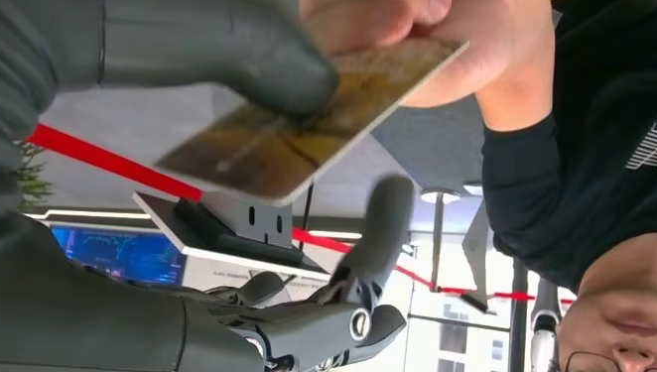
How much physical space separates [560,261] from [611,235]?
8.4 cm

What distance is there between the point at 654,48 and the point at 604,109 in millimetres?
110

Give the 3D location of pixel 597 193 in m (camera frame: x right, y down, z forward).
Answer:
(0.415, 0.013, 0.674)

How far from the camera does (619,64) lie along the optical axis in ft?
2.259

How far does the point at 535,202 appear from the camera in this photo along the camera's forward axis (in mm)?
683

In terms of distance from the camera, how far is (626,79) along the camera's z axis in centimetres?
67.3

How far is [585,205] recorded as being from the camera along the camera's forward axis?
2.228 ft

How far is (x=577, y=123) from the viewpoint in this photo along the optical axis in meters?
0.700

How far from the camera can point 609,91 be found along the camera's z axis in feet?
2.236

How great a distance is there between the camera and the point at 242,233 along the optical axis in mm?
1062

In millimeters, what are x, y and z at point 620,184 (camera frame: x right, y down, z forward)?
(448, -2, 672)

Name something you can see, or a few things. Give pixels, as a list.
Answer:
- ID card (312, 127)

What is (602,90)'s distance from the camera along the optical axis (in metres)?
0.682
